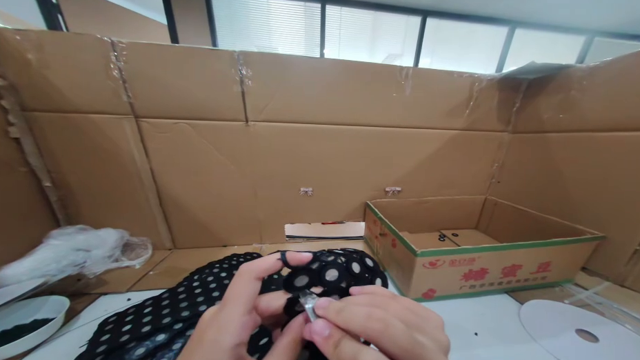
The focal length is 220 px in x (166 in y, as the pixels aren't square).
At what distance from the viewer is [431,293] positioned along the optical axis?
0.390 meters

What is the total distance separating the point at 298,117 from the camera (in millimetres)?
533

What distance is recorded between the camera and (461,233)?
2.172 feet

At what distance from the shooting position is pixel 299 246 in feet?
2.012

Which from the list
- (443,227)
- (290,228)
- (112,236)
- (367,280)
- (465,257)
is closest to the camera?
(367,280)

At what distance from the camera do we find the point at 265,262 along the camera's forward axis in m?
0.135

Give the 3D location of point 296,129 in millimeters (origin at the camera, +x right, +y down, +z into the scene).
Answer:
(-53, -155, 541)

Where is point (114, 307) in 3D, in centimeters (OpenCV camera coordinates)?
(-37.6, 31.5, 41.9)

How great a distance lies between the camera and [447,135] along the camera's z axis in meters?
0.582

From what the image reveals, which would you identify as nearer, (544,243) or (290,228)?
(544,243)

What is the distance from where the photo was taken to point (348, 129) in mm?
552

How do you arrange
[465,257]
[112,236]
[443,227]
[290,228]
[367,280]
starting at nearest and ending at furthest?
[367,280]
[465,257]
[112,236]
[443,227]
[290,228]

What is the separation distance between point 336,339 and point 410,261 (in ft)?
1.072

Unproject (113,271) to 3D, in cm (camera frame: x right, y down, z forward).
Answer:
(-46.6, 28.0, 52.6)

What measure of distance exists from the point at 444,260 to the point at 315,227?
1.696ft

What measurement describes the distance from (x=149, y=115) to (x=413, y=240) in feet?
2.561

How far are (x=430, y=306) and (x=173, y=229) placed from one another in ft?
2.184

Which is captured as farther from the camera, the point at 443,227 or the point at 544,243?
the point at 443,227

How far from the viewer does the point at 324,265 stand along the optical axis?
15.3 cm

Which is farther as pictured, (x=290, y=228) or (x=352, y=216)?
(x=290, y=228)

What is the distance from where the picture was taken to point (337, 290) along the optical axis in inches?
6.00

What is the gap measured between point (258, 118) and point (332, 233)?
502 mm

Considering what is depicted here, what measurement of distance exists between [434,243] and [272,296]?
2.032ft
